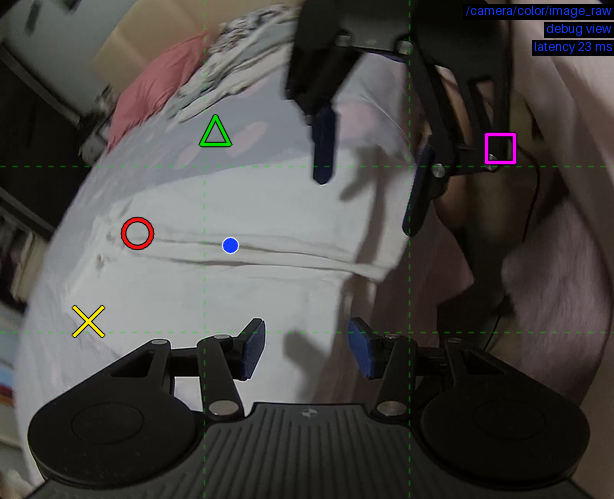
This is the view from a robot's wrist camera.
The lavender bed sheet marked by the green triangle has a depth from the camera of 44.5cm.
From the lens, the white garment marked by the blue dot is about 25.9cm away.
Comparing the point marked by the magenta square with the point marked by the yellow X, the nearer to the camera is the point marked by the magenta square.
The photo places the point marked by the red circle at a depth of 39.2cm.
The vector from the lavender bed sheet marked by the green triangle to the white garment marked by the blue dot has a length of 29.3cm.
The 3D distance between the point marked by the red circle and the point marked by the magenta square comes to 46.1cm.
